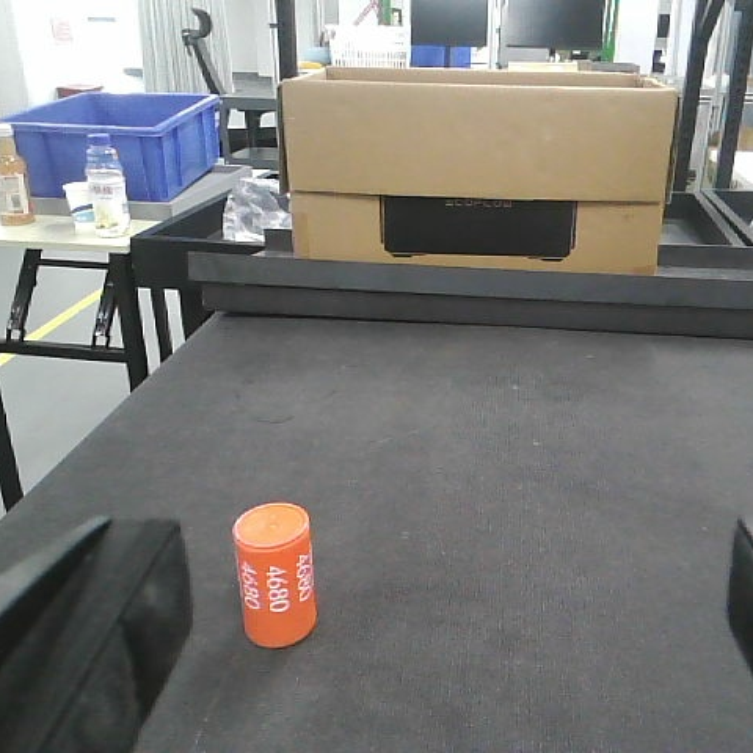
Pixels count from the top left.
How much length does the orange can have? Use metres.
0.088 m.
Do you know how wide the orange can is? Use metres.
0.045 m.
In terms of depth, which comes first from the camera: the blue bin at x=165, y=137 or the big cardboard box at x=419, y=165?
The big cardboard box.
